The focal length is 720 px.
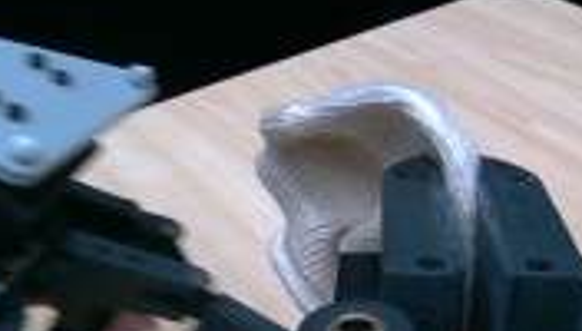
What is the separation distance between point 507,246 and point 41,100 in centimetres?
13.6

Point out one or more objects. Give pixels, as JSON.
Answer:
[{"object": "sock", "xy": [358, 183]}]

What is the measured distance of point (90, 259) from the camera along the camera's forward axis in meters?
0.228

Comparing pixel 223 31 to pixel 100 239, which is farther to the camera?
pixel 223 31

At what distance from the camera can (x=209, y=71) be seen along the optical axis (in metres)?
1.318

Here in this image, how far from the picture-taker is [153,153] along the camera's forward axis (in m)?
0.454

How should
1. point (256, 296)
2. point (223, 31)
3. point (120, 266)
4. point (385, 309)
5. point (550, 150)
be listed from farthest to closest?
point (223, 31) > point (550, 150) > point (256, 296) > point (120, 266) > point (385, 309)

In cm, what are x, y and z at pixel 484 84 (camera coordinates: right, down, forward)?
(13.7, -5.7, 49.6)

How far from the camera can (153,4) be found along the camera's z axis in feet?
3.930

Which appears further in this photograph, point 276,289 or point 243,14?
point 243,14

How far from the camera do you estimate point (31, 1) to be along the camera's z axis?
1091 mm

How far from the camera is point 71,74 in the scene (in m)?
0.196

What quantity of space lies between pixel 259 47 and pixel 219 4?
124mm

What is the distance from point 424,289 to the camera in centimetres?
7.6

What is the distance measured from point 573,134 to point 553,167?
0.041 meters

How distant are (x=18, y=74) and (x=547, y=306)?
0.150 m

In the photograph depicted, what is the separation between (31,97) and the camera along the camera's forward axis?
0.600 feet

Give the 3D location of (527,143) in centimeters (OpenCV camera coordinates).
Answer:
(14.7, -1.4, 43.3)
